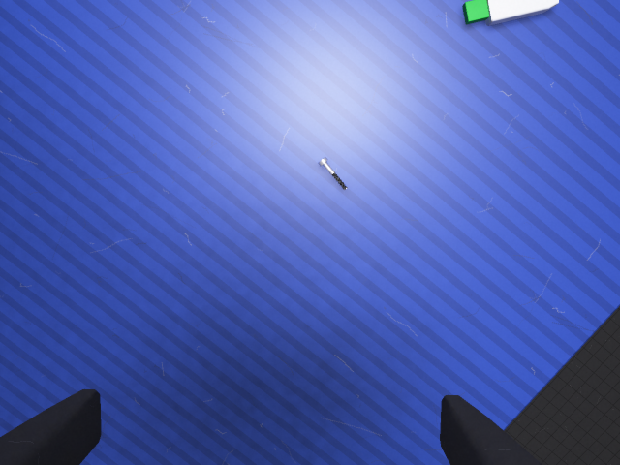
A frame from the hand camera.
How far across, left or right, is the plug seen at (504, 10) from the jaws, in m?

The lateral offset of the plug seen at (504, 10) from the gripper fingertips is 0.114 m right.

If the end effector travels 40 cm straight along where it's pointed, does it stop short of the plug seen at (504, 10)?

Nope.

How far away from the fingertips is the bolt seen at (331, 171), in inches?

Measured from the fingertips, the bolt seen at (331, 171) is 6.7 in away.

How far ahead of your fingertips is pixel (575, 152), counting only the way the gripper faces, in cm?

Counting only the direction the gripper points, pixel (575, 152) is ahead of the jaw tips by 15.7 cm.

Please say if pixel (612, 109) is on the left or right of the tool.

The side of the gripper that pixel (612, 109) is on is the right.

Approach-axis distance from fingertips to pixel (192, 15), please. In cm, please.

Pixel (192, 15) lies ahead of the gripper tips, along the gripper axis, by 16.0 cm.

